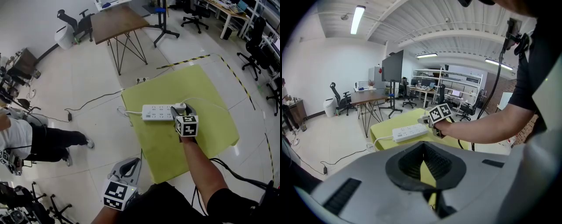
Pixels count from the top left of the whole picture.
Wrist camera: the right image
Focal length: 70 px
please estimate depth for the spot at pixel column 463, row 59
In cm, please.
247.1 cm
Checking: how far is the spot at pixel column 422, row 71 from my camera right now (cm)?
390.0 cm
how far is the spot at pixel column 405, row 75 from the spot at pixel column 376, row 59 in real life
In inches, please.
73.8 in
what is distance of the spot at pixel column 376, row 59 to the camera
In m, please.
2.040 m
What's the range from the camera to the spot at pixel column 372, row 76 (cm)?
195.7 cm
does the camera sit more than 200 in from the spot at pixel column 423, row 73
no
